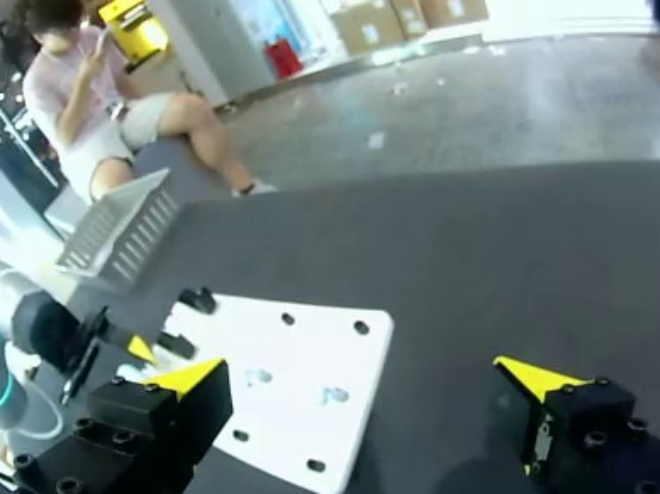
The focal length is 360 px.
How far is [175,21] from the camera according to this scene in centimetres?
265.7

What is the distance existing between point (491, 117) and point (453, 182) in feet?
5.029

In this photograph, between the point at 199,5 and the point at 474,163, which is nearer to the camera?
the point at 474,163

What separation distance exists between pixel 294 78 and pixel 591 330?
3.451 meters

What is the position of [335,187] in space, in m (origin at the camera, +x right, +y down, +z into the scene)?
(0.006, -0.078, 0.468)

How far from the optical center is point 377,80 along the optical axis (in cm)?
253.6

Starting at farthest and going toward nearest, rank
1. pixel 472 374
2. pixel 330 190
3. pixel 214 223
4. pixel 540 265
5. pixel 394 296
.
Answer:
pixel 214 223
pixel 330 190
pixel 394 296
pixel 540 265
pixel 472 374

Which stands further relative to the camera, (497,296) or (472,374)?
(497,296)

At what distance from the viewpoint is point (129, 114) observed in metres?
1.102

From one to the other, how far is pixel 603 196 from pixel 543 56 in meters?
2.263

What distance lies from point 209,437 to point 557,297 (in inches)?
10.11

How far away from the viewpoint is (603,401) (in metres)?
0.053

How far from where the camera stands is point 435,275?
307mm

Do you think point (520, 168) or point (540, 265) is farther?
point (520, 168)

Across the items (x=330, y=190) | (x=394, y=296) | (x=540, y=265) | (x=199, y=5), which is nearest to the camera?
(x=540, y=265)

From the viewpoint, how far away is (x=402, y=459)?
0.717 ft

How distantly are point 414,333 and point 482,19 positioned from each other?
313.4cm

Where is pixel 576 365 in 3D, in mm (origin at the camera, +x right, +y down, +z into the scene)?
(168, 85, 198)

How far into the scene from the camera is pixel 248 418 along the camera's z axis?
0.961 ft

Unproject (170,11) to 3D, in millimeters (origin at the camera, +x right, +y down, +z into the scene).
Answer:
(-1562, -2146, 2574)

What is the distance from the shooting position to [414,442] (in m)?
0.223

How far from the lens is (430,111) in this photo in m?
1.907

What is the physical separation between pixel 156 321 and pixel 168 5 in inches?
132.18
